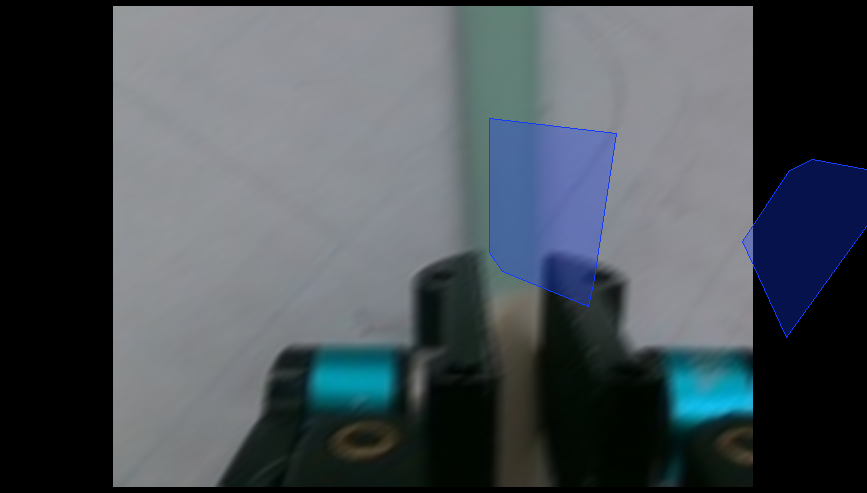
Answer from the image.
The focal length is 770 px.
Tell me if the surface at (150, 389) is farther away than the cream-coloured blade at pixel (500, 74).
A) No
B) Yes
A) No
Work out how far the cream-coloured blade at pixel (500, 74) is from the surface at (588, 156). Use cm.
2.1 centimetres
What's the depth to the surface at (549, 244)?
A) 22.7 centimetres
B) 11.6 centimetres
B) 11.6 centimetres
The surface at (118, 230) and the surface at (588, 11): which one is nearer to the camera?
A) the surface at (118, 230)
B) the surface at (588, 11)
A) the surface at (118, 230)
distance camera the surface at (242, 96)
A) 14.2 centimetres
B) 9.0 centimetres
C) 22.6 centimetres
A) 14.2 centimetres
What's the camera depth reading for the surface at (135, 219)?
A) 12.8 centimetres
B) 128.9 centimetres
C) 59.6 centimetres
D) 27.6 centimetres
A) 12.8 centimetres
